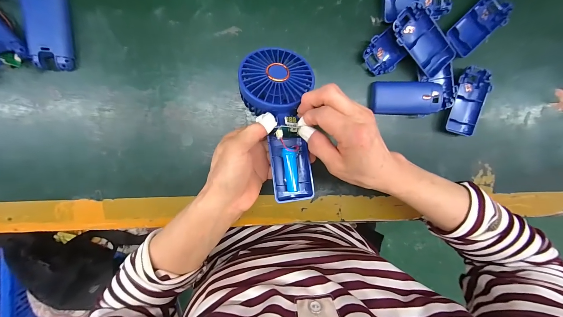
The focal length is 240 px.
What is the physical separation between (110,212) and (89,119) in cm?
12.7

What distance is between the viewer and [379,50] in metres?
0.328

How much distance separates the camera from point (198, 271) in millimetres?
301

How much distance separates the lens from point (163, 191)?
0.321 metres

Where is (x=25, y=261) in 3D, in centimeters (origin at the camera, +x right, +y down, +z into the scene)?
(-51.4, 20.7, 48.0)

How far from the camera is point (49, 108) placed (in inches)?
11.97

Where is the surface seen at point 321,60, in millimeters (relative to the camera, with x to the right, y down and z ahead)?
(55, -135, 327)

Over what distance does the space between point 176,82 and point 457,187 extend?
361mm

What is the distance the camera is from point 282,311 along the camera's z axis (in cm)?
21.8

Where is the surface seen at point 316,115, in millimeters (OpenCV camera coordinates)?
(33, -41, 227)

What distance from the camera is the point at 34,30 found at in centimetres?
28.0

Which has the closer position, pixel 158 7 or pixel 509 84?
pixel 158 7

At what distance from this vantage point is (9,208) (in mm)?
312

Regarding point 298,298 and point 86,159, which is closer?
point 298,298

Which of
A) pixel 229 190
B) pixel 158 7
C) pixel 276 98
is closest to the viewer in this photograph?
pixel 229 190

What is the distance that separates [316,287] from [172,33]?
344 millimetres

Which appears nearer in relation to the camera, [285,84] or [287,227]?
[285,84]

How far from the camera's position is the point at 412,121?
0.347 meters

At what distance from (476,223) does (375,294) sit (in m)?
0.130

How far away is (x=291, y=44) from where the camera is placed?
32.0 cm

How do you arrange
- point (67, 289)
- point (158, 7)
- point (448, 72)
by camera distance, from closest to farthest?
point (158, 7) < point (448, 72) < point (67, 289)

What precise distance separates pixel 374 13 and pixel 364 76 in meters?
0.084

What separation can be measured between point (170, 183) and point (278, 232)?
17.9 centimetres
